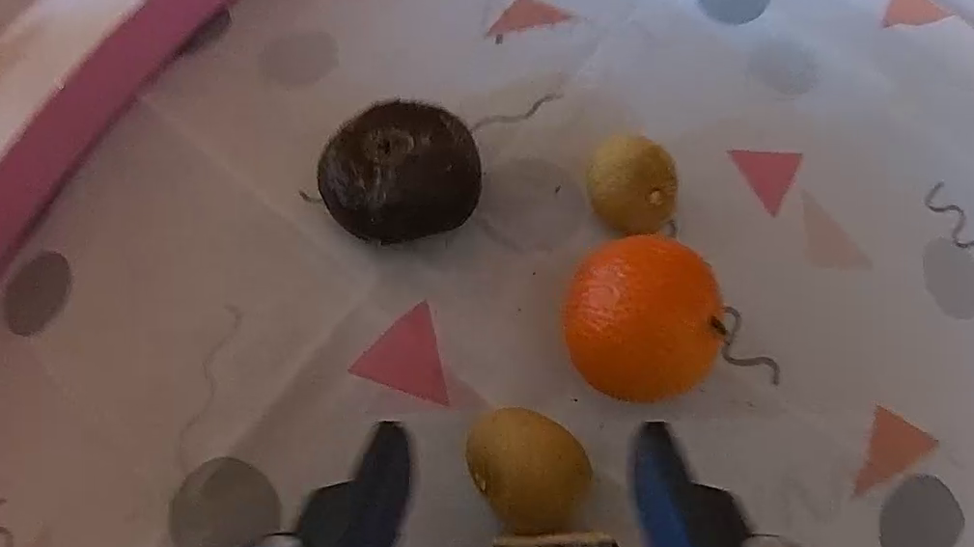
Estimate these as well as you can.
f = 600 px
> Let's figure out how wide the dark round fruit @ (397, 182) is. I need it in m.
Roughly 0.045 m.
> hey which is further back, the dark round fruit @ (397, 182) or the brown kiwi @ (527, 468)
The dark round fruit.
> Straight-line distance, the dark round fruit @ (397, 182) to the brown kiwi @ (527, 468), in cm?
Roughly 7.7 cm.
